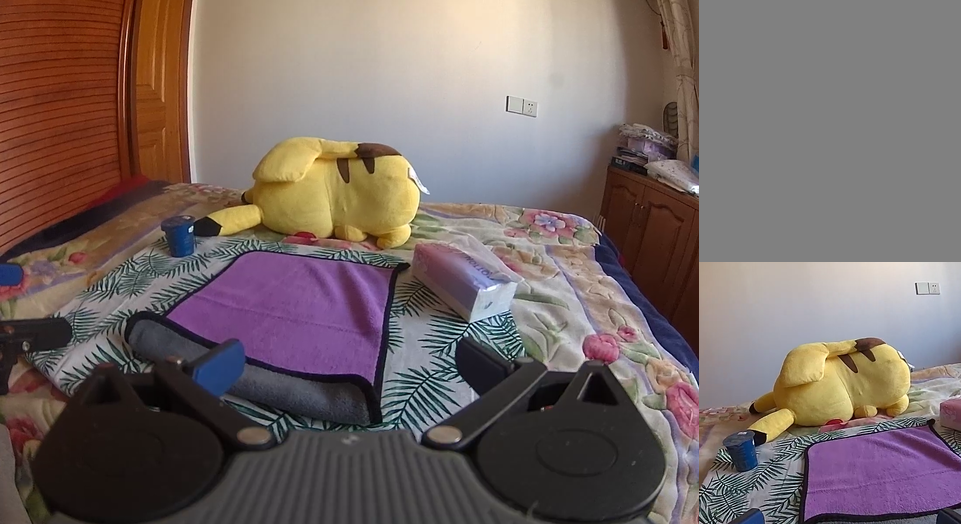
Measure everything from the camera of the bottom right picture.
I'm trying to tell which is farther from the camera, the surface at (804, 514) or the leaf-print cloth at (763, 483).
The leaf-print cloth at (763, 483) is more distant.
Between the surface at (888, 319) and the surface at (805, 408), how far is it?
1.154 metres
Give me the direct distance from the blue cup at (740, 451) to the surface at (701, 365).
Around 1.375 metres, point to point.
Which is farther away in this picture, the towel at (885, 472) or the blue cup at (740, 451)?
The blue cup sits farther back.
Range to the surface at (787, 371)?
Approximately 0.642 metres.
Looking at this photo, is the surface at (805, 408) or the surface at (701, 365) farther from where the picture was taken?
Probably the surface at (701, 365).
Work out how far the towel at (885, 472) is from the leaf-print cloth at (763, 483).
I'd say 0.210 metres.
